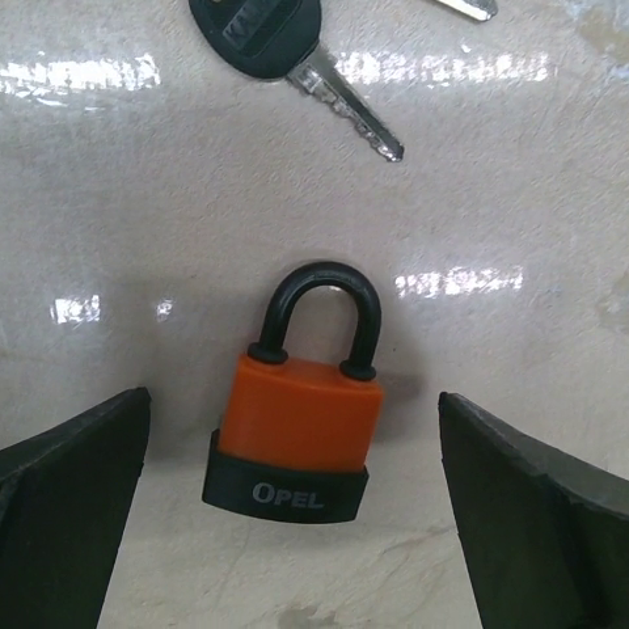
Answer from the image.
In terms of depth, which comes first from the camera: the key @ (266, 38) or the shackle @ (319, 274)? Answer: the key
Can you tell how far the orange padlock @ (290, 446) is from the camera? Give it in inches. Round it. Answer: 5 in
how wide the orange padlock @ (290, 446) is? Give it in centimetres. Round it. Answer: 4 cm
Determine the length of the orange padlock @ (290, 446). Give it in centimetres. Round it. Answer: 7 cm
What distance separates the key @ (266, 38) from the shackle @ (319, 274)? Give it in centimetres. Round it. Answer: 6 cm
